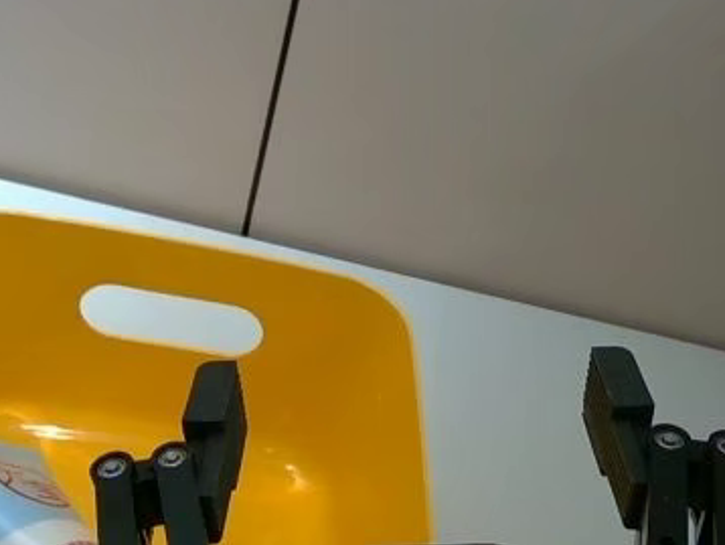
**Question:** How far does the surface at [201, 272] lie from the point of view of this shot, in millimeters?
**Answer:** 341 millimeters

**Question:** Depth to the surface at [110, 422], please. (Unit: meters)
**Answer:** 0.395 meters

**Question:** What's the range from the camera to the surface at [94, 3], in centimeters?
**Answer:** 44.9 centimeters

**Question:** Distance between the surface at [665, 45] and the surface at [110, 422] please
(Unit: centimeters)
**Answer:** 35.0 centimeters

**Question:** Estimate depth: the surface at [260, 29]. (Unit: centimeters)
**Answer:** 45.0 centimeters

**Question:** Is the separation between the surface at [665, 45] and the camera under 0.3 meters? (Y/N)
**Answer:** N

